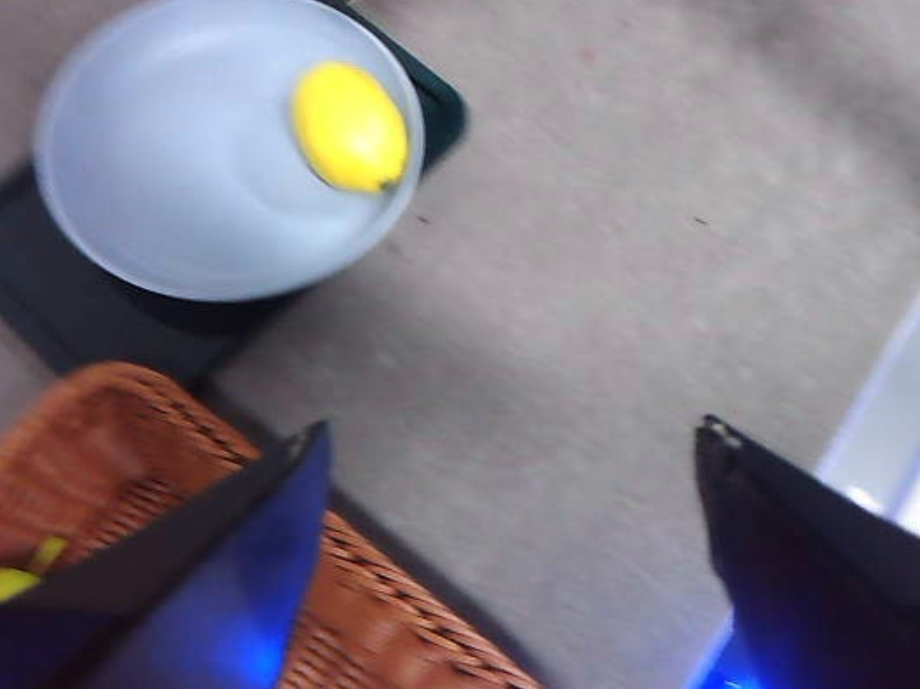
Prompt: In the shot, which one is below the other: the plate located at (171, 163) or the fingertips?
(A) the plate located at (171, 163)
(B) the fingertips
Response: B

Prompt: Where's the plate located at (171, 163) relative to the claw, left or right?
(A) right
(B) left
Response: B

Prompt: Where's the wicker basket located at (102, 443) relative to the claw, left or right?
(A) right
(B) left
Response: B

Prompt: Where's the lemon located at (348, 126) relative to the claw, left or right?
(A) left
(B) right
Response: A

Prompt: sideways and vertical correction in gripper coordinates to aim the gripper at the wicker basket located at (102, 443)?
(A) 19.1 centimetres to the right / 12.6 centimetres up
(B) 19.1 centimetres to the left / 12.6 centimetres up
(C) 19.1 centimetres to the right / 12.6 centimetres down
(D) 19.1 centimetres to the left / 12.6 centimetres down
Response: D

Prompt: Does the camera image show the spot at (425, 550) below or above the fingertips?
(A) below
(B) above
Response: A

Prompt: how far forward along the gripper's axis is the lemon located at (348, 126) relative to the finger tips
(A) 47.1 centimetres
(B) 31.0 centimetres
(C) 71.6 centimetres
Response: B

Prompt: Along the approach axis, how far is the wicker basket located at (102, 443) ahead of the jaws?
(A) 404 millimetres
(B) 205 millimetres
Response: B

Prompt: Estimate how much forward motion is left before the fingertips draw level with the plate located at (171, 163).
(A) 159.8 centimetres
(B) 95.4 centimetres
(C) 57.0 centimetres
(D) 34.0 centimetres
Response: D

